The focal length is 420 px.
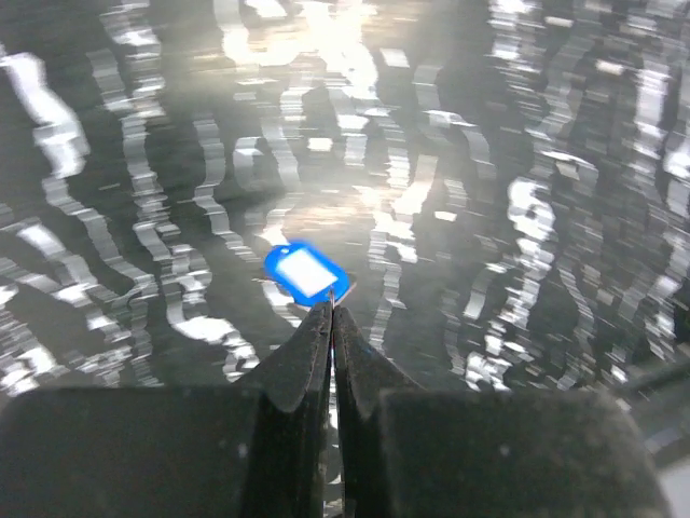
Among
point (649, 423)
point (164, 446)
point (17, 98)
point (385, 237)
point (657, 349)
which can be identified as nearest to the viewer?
point (164, 446)

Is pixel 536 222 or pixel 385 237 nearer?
pixel 385 237

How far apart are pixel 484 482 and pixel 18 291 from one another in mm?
245

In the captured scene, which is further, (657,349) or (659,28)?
(657,349)

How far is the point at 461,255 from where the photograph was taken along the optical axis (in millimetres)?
273

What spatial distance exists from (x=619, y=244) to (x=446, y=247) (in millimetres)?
145

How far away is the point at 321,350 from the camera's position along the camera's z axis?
0.100 m

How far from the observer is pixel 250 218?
8.94 inches

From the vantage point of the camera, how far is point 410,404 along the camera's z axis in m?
0.033

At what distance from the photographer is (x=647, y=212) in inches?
12.01

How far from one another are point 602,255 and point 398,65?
0.686 ft

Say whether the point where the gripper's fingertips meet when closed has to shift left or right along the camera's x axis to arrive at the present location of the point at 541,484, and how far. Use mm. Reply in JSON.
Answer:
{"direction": "right", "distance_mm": 16}

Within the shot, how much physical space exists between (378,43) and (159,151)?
12.3 centimetres

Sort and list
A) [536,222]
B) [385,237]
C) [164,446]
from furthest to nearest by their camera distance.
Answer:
[536,222] → [385,237] → [164,446]

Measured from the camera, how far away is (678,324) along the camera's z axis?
362 mm

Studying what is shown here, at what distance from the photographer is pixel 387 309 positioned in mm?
272

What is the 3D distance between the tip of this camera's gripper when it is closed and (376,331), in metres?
0.132

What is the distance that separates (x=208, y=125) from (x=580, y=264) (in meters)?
0.269

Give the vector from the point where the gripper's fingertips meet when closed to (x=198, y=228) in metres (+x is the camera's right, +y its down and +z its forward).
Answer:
(-0.071, -0.036, 0.072)

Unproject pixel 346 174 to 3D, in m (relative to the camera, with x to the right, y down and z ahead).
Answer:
(0.005, -0.049, 0.233)

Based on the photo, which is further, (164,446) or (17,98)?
(17,98)

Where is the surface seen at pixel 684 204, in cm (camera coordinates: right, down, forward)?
(26.0, -4.3, 31.3)

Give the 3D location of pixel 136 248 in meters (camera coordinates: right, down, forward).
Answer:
(-0.103, -0.007, 0.216)

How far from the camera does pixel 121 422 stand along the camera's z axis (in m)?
0.032

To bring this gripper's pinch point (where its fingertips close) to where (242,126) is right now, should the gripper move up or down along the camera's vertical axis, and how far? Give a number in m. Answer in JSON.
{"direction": "up", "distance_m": 0.086}

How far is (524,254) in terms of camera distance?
287mm

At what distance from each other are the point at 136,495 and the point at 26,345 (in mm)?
241
